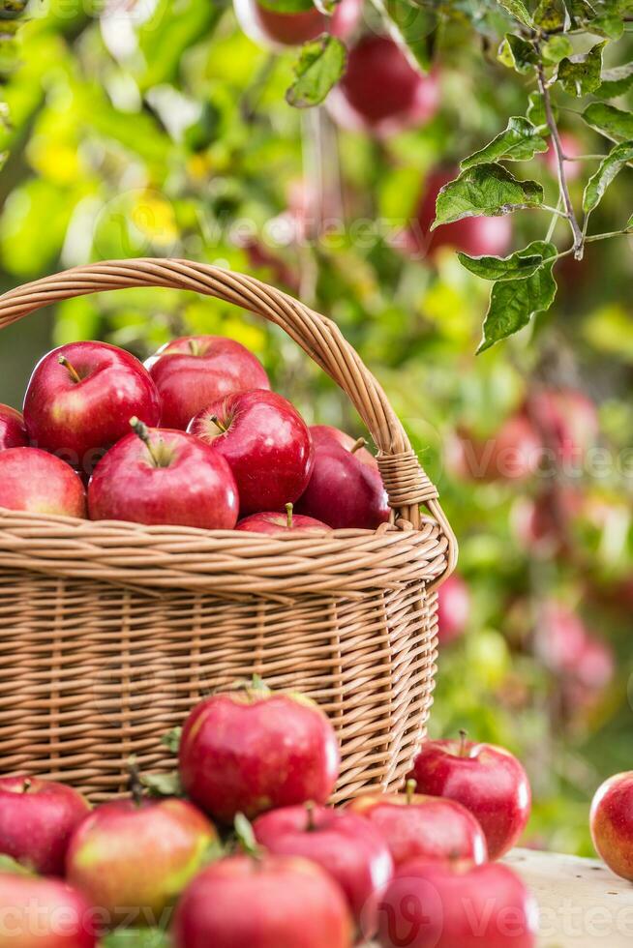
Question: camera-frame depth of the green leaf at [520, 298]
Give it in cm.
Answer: 86.4 cm

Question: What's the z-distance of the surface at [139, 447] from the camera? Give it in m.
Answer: 0.830 m

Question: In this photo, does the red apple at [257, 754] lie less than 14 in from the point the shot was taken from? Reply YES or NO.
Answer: NO

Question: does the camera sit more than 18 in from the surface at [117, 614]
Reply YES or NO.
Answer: YES

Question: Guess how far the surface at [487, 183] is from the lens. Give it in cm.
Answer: 85.2 cm

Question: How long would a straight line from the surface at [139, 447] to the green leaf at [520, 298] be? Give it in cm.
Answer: 22.2 cm

